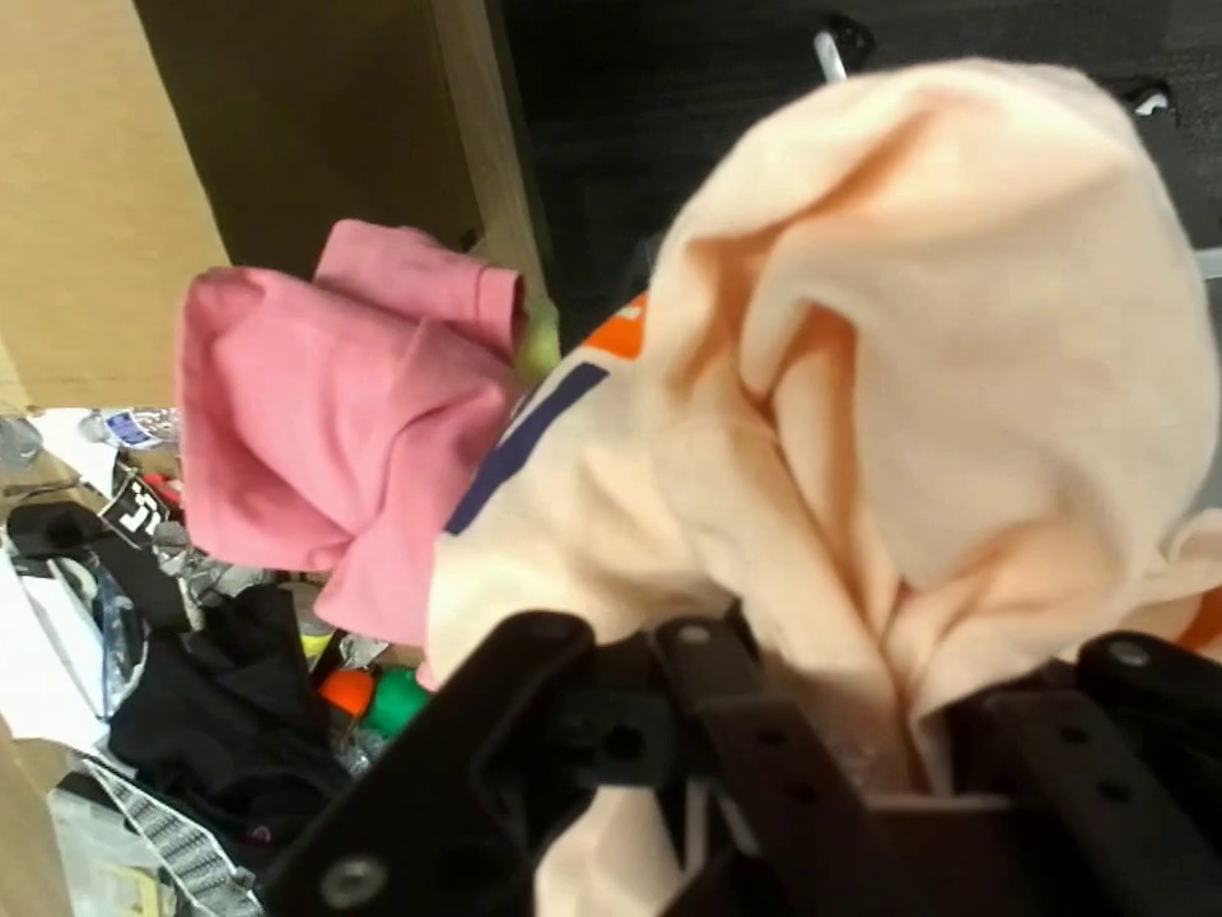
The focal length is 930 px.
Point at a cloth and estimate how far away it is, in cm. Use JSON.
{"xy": [344, 371], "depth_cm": 28.3}
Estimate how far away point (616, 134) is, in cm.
134.8
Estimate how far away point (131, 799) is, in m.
0.987
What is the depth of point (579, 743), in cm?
10.5
